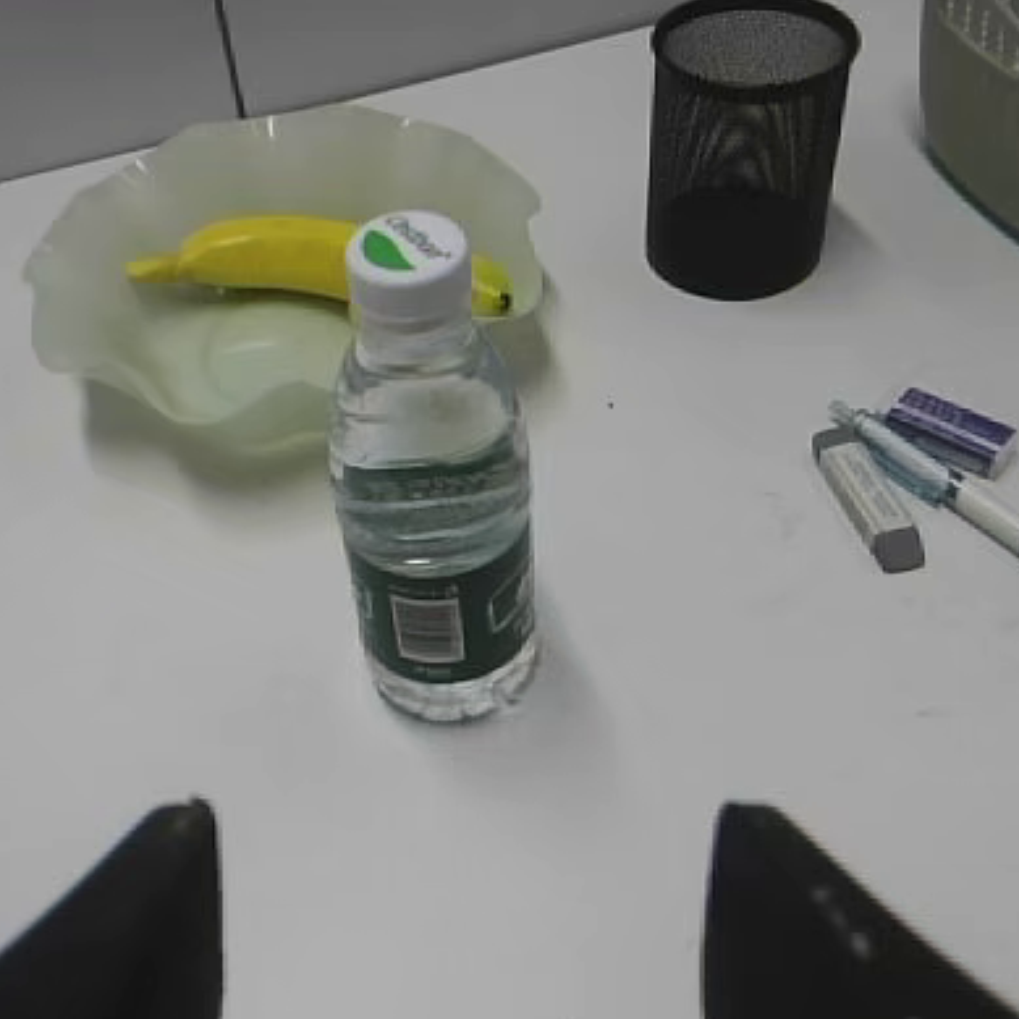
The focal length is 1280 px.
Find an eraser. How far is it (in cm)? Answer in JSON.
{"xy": [868, 499], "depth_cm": 46.9}
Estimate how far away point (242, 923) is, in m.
0.384
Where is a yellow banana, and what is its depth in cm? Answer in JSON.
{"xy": [286, 255], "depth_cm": 56.3}
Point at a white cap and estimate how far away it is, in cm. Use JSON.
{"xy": [409, 258], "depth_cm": 31.2}
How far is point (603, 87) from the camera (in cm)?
69.8
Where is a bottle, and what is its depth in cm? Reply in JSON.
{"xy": [425, 420], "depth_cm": 33.1}
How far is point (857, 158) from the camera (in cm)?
63.0
